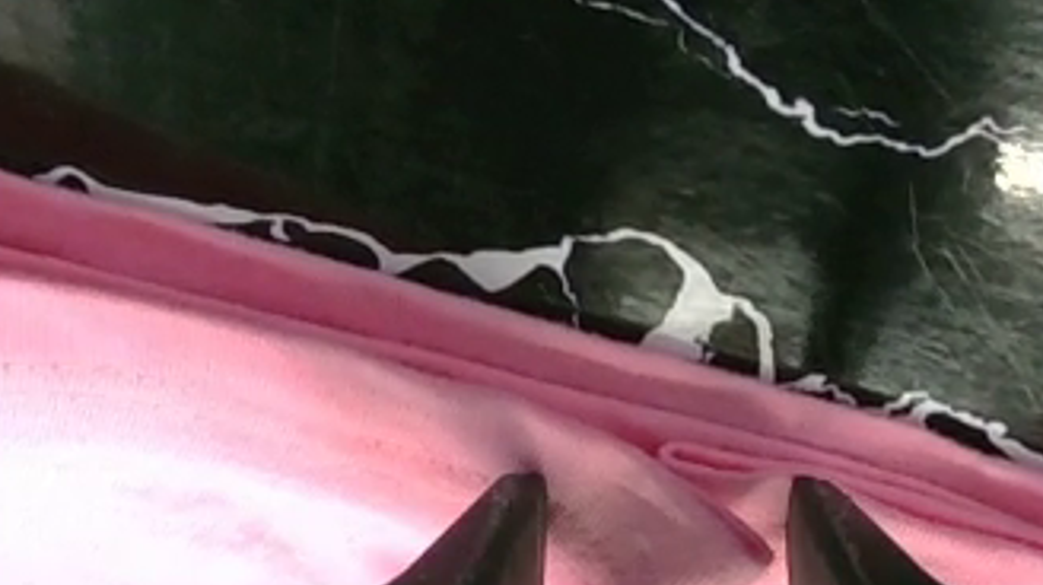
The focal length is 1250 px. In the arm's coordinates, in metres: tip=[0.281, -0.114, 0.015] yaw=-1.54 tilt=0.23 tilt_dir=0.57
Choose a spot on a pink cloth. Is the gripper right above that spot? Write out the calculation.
Pink cloth: pixel (74, 453)
Going straight down, the gripper lands at: (662, 509)
Gap right in the image ≈ -0.070 m
Gap up in the image ≈ 0.006 m
Image right, in the arm's axes = (cos(yaw), sin(yaw)) = (cos(-1.54), sin(-1.54)) = (0.031, -1.000)
Image up, in the arm's axes = (-sin(yaw), cos(yaw)) = (1.000, 0.031)
Move = gap right * image right + gap up * image up = -0.070 * (0.031, -1.000) + 0.006 * (1.000, 0.031) = (0.004, 0.070) m
Target = tip + move = (0.281, -0.114) + (0.004, 0.070) = (0.285, -0.044) m
Distance to move = sqrt(0.004^2 + 0.070^2) = 0.070 m
Lined up (within 0.02 m)? 0.070 >= 0.02, so no
